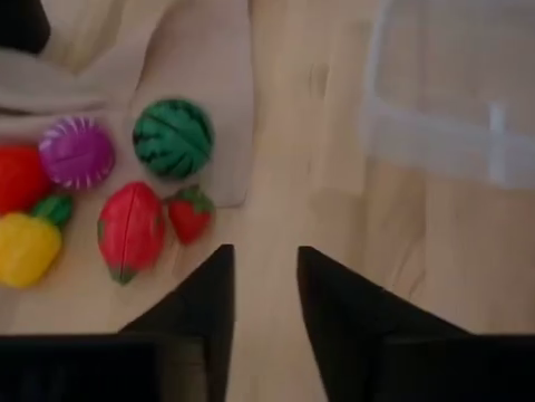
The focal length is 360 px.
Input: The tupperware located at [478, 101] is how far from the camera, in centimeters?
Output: About 32.5 centimeters.
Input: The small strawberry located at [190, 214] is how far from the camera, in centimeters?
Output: About 26.2 centimeters.
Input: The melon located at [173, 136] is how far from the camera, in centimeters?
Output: About 25.0 centimeters.
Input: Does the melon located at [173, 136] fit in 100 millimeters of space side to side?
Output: Yes.
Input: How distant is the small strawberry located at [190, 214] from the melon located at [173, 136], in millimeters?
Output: About 57 millimeters.
